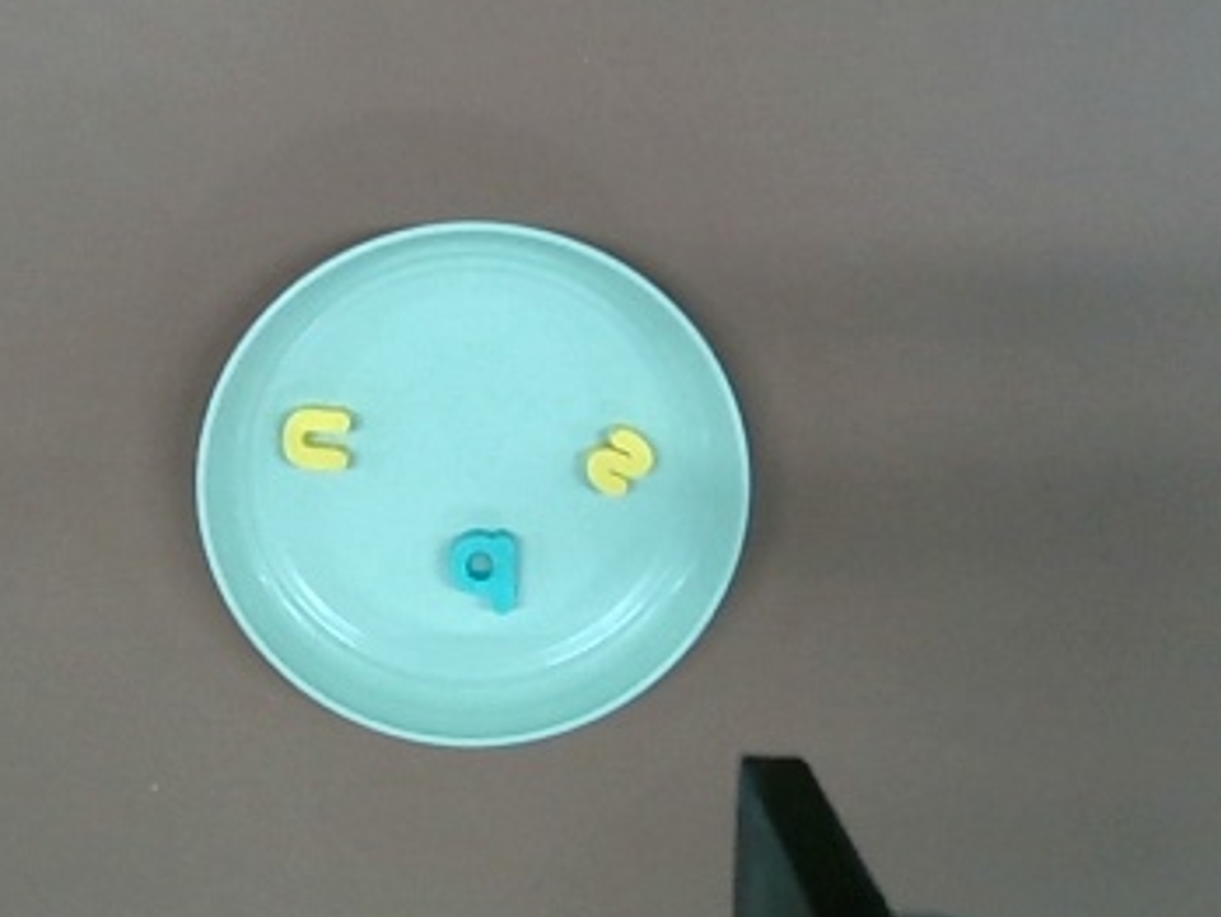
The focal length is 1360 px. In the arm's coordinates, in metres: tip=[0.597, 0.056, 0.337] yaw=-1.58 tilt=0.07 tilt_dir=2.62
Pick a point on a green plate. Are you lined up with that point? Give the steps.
Green plate: at (470, 323)
Where the gripper would land: (432, 298)
Gap right in the picture ~ 0.014 m
Gap up in the picture ~ -0.010 m
Picture right, in the arm's axes = (cos(yaw), sin(yaw)) = (cos(-1.58), sin(-1.58)) = (-0.009, -1.000)
Picture up, in the arm's axes = (-sin(yaw), cos(yaw)) = (1.000, -0.009)
Move = gap right * picture right + gap up * picture up = 0.014 * (-0.009, -1.000) + (-0.010) * (1.000, -0.009) = (-0.010, -0.014) m
Target = tip + move = (0.597, 0.056) + (-0.010, -0.014) = (0.587, 0.042) m
Distance to move = sqrt((-0.010)**2 + (-0.014)**2) = 0.017 m
Lined up (within 0.02 m)? 0.017 < 0.02, so yes
